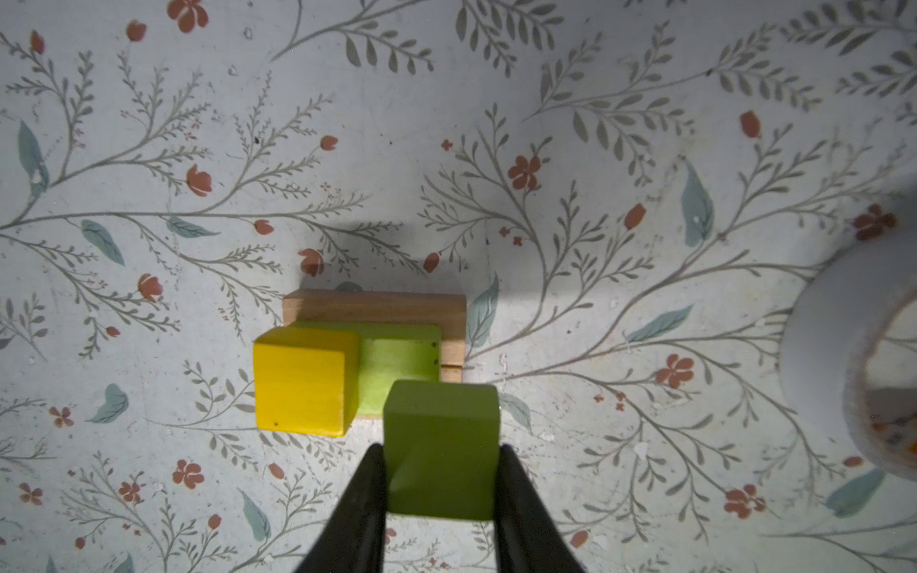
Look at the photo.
Query: the green cube near (441, 420) how wide
Answer in cm. Tell me briefly.
Result: About 3.0 cm.
Query: From this vantage point, how far off is the green cube near (441, 420) (cm)? Tell me briefly.
Result: About 8.0 cm from the camera.
